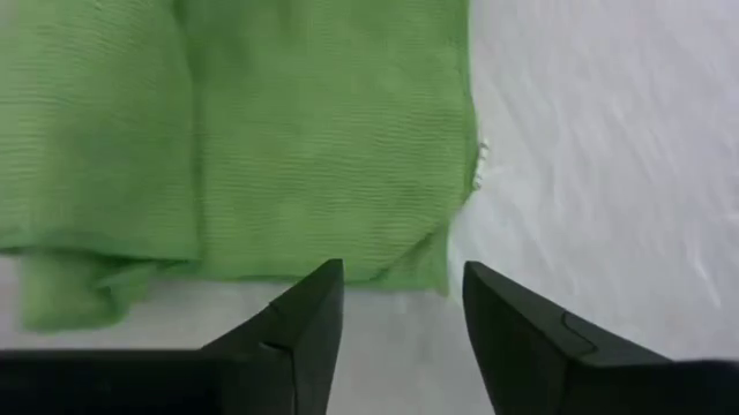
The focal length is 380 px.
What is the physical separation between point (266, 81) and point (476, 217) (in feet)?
0.370

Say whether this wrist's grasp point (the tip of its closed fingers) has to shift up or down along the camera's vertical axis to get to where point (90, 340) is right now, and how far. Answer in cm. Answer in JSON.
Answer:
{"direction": "down", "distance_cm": 3.6}

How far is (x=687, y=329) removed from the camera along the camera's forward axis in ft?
0.577

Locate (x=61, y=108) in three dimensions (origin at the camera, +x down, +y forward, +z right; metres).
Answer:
(-0.029, 0.109, -0.091)

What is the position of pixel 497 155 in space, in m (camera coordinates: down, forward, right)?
(-0.025, 0.177, 0.059)

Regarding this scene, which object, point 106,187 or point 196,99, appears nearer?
point 106,187

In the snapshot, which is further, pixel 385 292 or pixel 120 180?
pixel 385 292

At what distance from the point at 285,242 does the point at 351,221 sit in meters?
0.028

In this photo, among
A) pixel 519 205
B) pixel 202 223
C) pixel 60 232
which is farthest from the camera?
pixel 519 205

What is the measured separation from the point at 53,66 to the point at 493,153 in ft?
0.545

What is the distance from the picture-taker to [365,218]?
0.498 feet

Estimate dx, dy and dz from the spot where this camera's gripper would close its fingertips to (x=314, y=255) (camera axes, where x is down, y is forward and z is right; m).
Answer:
(0.000, 0.041, -0.033)

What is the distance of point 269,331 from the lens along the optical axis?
6.4 cm

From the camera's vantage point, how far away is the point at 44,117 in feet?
0.352

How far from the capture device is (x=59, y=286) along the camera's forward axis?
11.4 centimetres

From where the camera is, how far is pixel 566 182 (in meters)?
0.183

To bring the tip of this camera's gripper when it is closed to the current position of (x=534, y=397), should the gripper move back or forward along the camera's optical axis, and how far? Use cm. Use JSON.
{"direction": "back", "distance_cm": 4.0}

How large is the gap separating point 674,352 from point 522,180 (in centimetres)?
10.6

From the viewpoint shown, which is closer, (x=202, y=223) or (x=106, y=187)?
(x=106, y=187)

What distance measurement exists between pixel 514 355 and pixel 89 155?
0.427 feet

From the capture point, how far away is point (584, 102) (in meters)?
0.188

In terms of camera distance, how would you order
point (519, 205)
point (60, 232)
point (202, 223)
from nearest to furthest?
point (60, 232)
point (202, 223)
point (519, 205)

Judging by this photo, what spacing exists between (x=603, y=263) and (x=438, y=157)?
10.0cm

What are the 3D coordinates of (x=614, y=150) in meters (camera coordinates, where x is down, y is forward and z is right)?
(-0.029, 0.188, 0.123)

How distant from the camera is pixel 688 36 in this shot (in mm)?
191

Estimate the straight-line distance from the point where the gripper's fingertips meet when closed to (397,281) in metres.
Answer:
0.048

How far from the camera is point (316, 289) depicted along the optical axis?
0.082 metres
